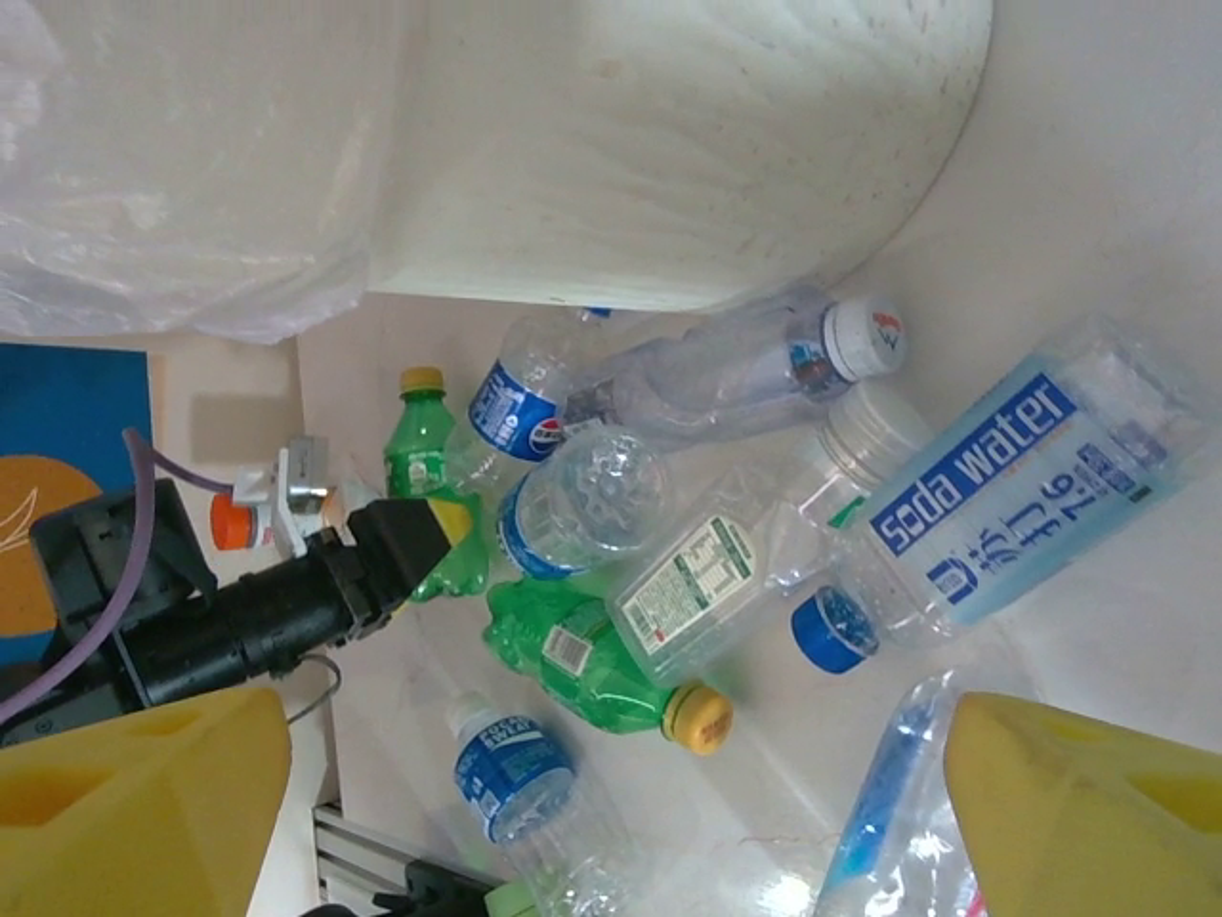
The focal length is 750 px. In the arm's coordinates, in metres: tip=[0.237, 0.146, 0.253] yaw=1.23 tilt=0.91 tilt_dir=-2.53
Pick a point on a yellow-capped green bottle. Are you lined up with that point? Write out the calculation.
Yellow-capped green bottle: pixel (413, 453)
Spot straight below the gripper: (1118, 559)
Error right in the picture ≈ -0.374 m
Error up in the picture ≈ 0.039 m
Picture right, in the arm's axes = (cos(yaw), sin(yaw)) = (cos(1.23), sin(1.23)) = (0.334, 0.942)
Picture up, in the arm's axes = (-sin(yaw), cos(yaw)) = (-0.942, 0.334)
Move = error right × picture right + error up × picture up = -0.374 × (0.334, 0.942) + 0.039 × (-0.942, 0.334) = (-0.162, -0.339) m
New position = tip + move = (0.237, 0.146) + (-0.162, -0.339) = (0.075, -0.193) m
Distance to move = √((-0.162)² + (-0.339)²) = 0.376 m
Lined up (within 0.02 m)? 0.376 ≥ 0.02, so no
